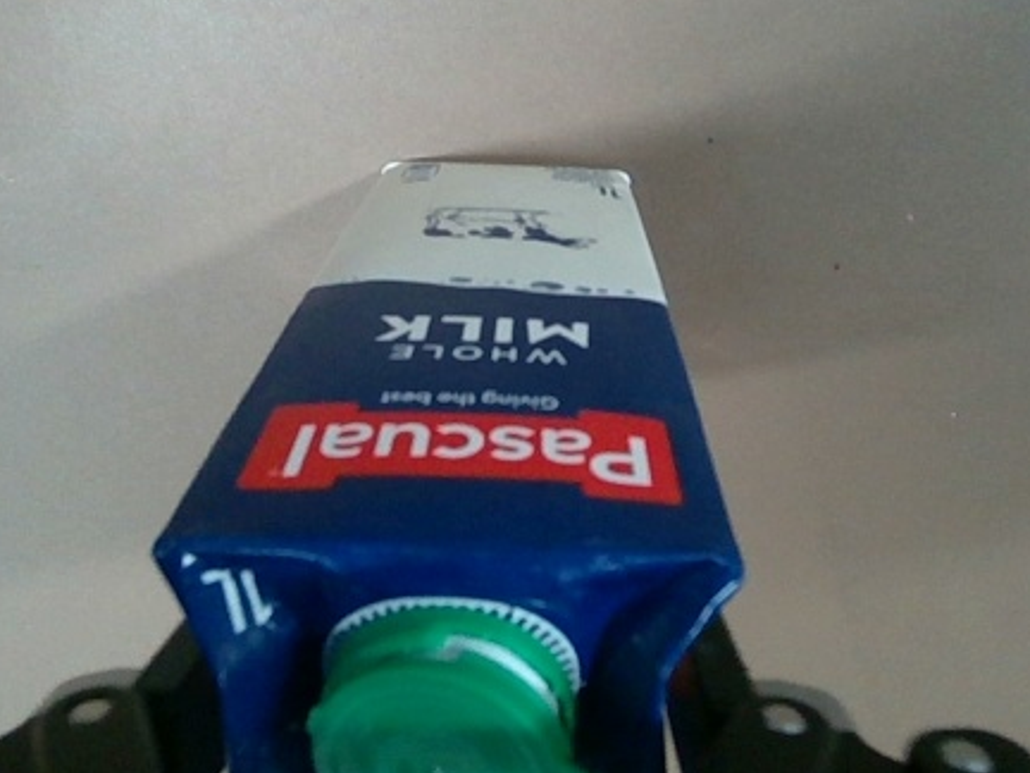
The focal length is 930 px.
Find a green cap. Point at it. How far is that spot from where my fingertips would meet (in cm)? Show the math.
Where the fingertips would meet: at (462, 648), depth ≈ 16.4 cm
Green cap: at (442, 724), depth ≈ 10.3 cm
Ahead = object depth - fingertip depth = 10.3 - 16.4 = -6.1 cm
Right of the fingertips ≈ 0.2 cm
Down from the fingertips ≈ -1.5 cm
Total distance = sqrt(ahead^2 + right^2 + down^2) = sqrt((-6.1)^2 + 0.2^2 + (-1.5)^2) = 6.3 cm
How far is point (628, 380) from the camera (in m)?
0.147
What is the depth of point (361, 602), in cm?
10.8
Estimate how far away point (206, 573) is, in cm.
10.6
